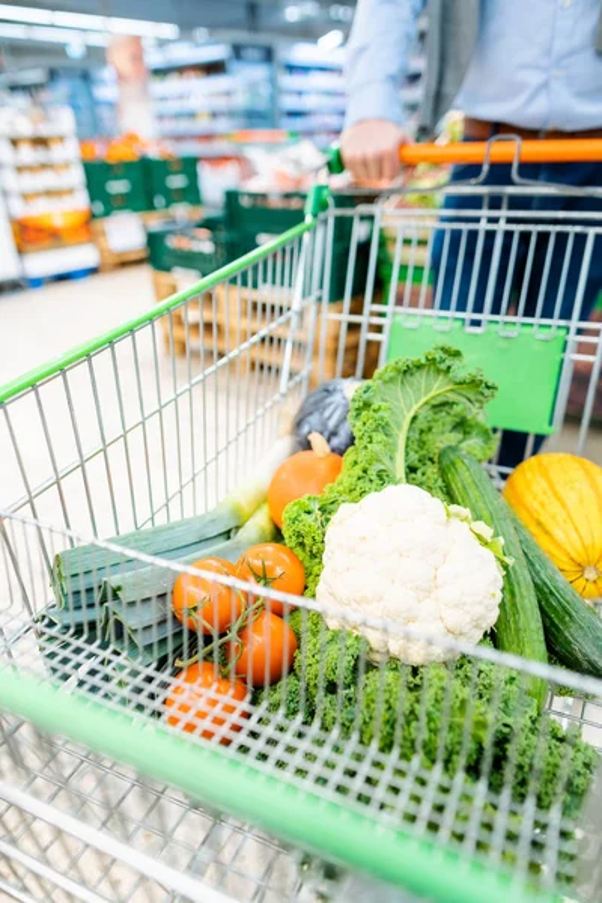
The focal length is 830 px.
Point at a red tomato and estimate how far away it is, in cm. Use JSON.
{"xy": [206, 703], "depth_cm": 68.4}
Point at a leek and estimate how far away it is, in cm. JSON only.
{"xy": [163, 539], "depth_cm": 82.3}
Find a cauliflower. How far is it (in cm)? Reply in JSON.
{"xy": [411, 572], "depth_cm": 72.8}
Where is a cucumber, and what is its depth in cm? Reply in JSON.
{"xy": [515, 577], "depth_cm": 80.4}
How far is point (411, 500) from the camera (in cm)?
78.0
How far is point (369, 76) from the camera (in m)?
1.021
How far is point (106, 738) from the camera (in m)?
0.454
